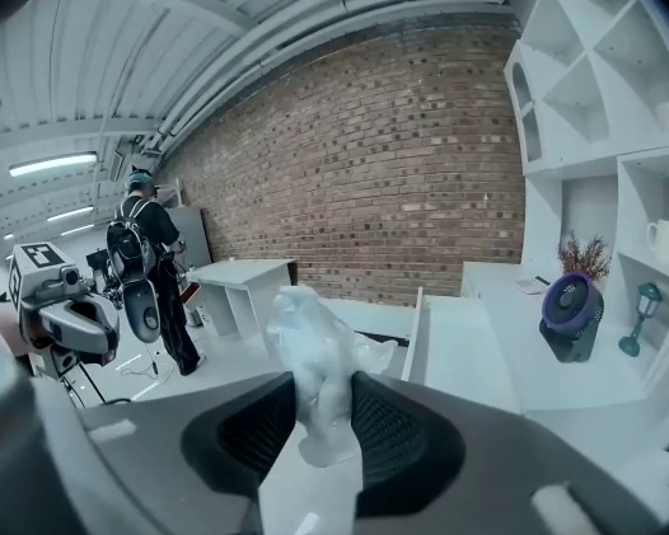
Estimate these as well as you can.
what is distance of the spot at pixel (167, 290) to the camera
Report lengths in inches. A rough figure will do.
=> 45 inches
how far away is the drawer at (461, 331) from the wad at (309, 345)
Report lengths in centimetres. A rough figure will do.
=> 77 centimetres
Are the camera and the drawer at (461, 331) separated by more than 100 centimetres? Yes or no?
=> No
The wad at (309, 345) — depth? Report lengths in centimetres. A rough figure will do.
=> 10 centimetres
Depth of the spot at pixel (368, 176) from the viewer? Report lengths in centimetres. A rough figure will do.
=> 130 centimetres
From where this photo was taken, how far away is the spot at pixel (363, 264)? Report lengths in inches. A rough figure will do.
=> 60 inches
